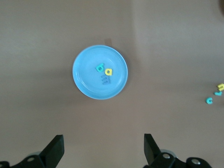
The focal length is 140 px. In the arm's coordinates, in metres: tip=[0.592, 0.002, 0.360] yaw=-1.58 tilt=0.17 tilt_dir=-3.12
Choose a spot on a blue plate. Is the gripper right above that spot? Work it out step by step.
Blue plate: at (83, 80)
Where the gripper would land: (109, 77)
Offset right in the picture ~ -0.097 m
Offset up in the picture ~ -0.009 m
Picture right, in the arm's axes = (cos(yaw), sin(yaw)) = (cos(-1.58), sin(-1.58)) = (-0.009, -1.000)
Picture up, in the arm's axes = (-sin(yaw), cos(yaw)) = (1.000, -0.009)
Move = offset right * picture right + offset up * picture up = -0.097 * (-0.009, -1.000) + (-0.009) * (1.000, -0.009) = (-0.008, 0.097) m
Goal = tip + move = (0.592, 0.002) + (-0.008, 0.097) = (0.584, 0.099) m
Distance to move = sqrt((-0.008)**2 + 0.097**2) = 0.097 m
Lined up (within 0.02 m)? 0.097 >= 0.02, so no
